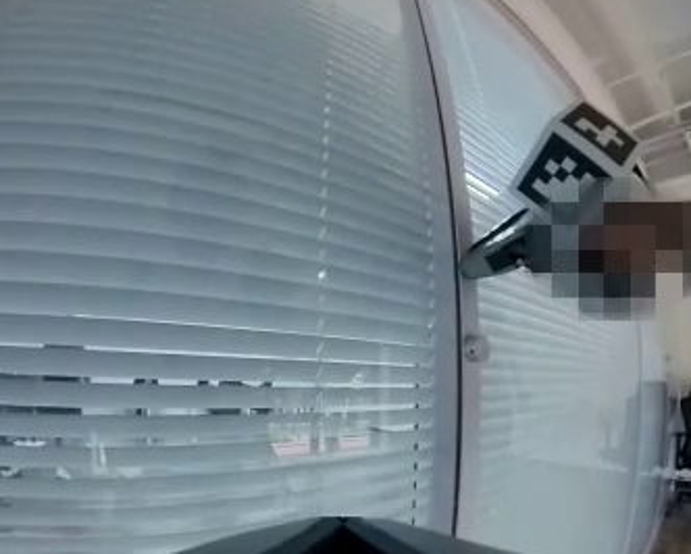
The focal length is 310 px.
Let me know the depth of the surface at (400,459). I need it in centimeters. 28.9
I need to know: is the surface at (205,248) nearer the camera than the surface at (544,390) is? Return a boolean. true
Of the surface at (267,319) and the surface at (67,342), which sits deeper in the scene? surface at (267,319)
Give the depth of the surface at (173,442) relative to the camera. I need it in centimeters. 19.5
